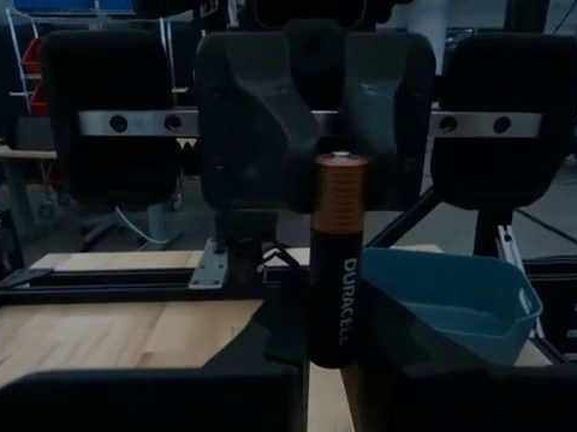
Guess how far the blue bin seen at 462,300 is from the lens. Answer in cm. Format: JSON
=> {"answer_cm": 51.2}
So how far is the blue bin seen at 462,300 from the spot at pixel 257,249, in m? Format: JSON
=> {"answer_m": 0.290}
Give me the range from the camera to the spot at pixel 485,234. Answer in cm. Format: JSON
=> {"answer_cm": 55.8}
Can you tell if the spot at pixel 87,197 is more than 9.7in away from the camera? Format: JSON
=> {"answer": false}
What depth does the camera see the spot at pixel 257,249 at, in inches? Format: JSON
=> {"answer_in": 22.9}
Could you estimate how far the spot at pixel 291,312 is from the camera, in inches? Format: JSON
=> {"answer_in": 3.0}
